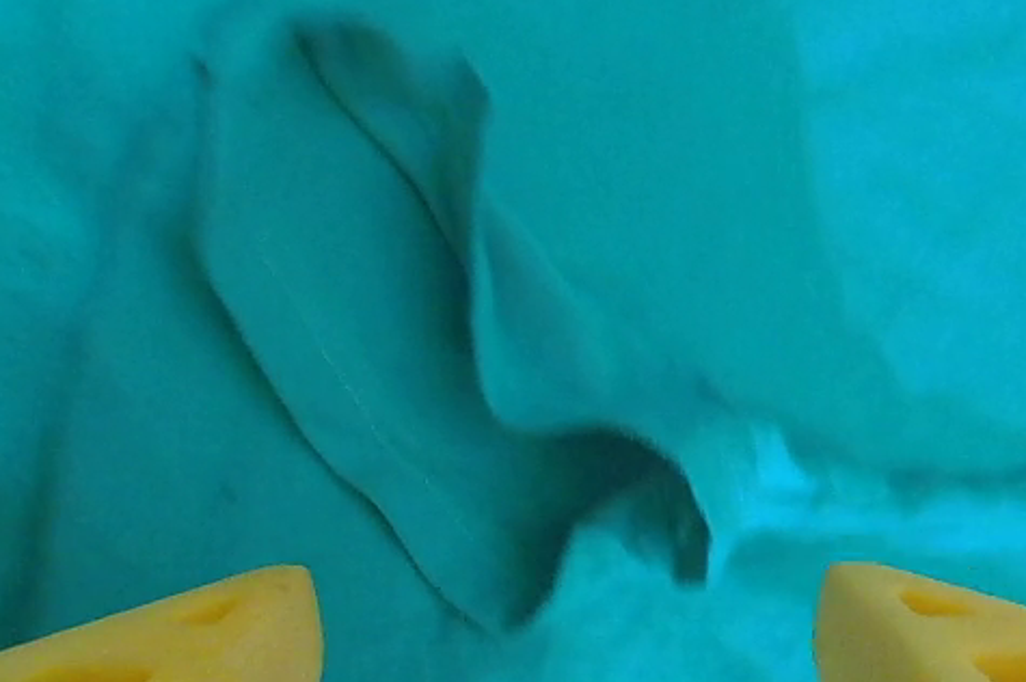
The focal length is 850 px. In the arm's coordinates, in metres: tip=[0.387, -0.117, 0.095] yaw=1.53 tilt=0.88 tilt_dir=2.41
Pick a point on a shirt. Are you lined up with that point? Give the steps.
Shirt: pixel (899, 208)
Going straight down, the gripper lands at: (323, 552)
Error right in the picture ≈ 0.183 m
Error up in the picture ≈ 0.093 m
Picture right, in the arm's axes = (cos(yaw), sin(yaw)) = (cos(1.53), sin(1.53)) = (0.041, 0.999)
Picture up, in the arm's axes = (-sin(yaw), cos(yaw)) = (-0.999, 0.041)
Move = error right × picture right + error up × picture up = 0.183 × (0.041, 0.999) + 0.093 × (-0.999, 0.041) = (-0.085, 0.187) m
Goal = tip + move = (0.387, -0.117) + (-0.085, 0.187) = (0.302, 0.070) m
Length of the move = √((-0.085)² + 0.187²) = 0.205 m
Lined up (within 0.02 m)? 0.205 ≥ 0.02, so no
